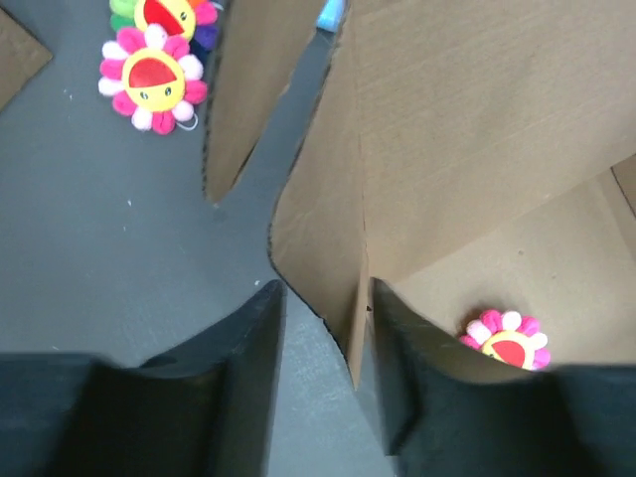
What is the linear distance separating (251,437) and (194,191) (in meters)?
0.223

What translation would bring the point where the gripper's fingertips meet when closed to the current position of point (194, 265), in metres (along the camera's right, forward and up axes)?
(-0.094, 0.131, 0.000)

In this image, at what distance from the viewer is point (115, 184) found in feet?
0.897

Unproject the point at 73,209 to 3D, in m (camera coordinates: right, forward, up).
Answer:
(-0.175, 0.269, 0.021)

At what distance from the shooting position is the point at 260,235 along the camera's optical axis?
288 mm

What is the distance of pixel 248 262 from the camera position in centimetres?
28.6

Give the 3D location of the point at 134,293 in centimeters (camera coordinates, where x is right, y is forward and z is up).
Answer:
(-13.4, 27.5, -3.9)

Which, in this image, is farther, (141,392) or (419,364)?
(419,364)

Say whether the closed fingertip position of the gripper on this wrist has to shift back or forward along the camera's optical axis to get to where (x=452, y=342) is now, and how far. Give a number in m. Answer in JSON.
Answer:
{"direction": "back", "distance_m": 0.062}

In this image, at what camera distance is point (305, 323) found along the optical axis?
0.291 meters

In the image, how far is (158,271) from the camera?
27.7 cm

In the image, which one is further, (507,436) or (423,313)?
(423,313)

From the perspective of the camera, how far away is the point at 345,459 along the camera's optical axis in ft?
0.964

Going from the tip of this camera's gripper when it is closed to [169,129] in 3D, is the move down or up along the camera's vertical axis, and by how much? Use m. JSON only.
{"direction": "up", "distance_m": 0.097}

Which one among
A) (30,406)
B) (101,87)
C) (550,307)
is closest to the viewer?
(30,406)

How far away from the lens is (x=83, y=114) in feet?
0.889

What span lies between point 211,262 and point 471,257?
20.3 cm

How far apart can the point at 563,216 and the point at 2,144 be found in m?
0.429

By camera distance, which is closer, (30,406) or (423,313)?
(30,406)

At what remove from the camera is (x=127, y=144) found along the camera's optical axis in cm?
27.5

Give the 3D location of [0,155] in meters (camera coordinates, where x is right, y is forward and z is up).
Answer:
(-0.221, 0.263, 0.057)

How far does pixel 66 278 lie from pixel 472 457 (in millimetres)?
295

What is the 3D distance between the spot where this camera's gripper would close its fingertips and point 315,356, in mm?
158

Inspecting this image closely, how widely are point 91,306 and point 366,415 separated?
0.709ft

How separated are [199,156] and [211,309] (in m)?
0.112

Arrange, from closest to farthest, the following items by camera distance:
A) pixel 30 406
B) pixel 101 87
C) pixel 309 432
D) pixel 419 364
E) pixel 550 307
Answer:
pixel 30 406 → pixel 419 364 → pixel 101 87 → pixel 309 432 → pixel 550 307

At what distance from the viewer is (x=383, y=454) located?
0.298 meters
